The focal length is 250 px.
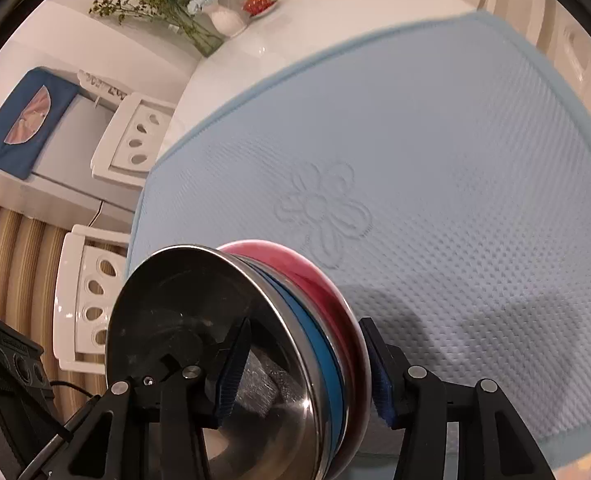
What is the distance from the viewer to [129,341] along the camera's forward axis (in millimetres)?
120

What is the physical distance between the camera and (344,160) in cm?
21.8

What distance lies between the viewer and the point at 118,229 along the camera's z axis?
3.375 ft

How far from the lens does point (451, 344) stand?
5.04 inches

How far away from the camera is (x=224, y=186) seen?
310 millimetres

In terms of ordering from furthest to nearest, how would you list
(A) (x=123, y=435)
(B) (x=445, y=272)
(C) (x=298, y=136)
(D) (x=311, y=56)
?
(D) (x=311, y=56)
(C) (x=298, y=136)
(B) (x=445, y=272)
(A) (x=123, y=435)

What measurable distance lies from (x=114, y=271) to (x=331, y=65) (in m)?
0.649

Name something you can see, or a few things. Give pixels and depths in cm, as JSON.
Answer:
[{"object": "mat", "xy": [419, 152], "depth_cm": 17.8}]

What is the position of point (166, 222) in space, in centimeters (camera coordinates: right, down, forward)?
(-21.5, -3.3, 38.1)

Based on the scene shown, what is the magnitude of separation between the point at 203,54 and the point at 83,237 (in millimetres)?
731

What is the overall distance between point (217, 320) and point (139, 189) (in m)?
0.641

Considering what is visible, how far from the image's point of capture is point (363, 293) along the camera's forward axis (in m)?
0.174

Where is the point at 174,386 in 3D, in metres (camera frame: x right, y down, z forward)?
(-0.038, 0.045, 0.062)

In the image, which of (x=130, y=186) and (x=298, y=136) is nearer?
(x=298, y=136)

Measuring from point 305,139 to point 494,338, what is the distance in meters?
0.245

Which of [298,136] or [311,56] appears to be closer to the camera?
[298,136]

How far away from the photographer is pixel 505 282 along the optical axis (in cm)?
11.8

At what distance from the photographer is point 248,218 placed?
266 mm
